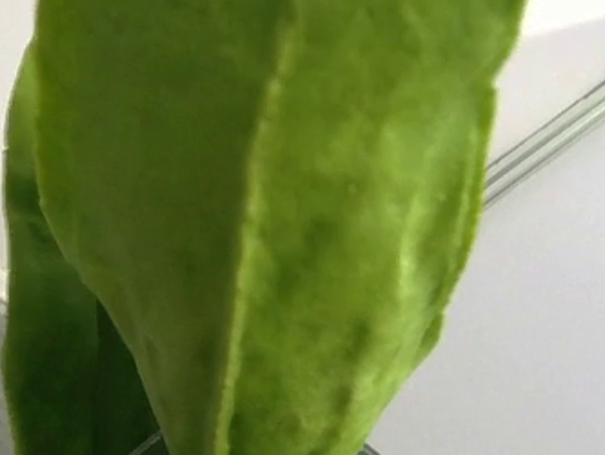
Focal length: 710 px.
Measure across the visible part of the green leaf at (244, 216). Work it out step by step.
True span ≈ 4.3 cm
Edge pixels: (46, 216), (476, 216)
Span in the image = 476 - 46 = 430 px
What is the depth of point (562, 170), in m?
0.939
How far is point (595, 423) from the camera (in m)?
0.823
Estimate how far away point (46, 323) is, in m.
0.114
